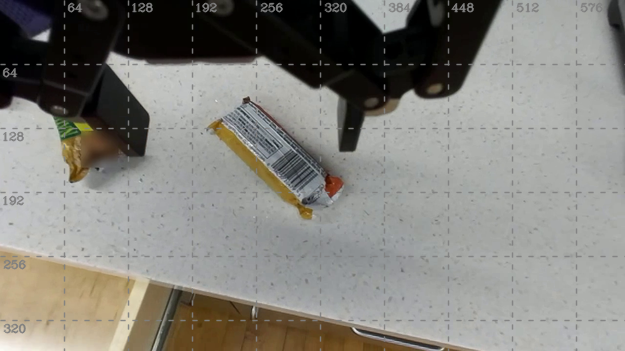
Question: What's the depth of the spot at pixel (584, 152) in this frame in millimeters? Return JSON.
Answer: {"result_mm": 359}

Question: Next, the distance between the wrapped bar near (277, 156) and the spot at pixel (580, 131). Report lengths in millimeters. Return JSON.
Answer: {"result_mm": 319}

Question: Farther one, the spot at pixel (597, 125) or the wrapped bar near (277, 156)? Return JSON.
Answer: {"result": "spot at pixel (597, 125)"}

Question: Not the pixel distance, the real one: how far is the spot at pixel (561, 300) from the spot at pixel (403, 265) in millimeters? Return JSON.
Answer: {"result_mm": 134}

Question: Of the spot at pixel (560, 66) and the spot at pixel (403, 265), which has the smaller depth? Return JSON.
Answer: {"result": "spot at pixel (403, 265)"}

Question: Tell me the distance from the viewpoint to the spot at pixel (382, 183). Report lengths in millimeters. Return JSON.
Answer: {"result_mm": 320}

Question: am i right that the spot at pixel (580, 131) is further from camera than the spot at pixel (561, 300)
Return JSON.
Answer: {"result": true}

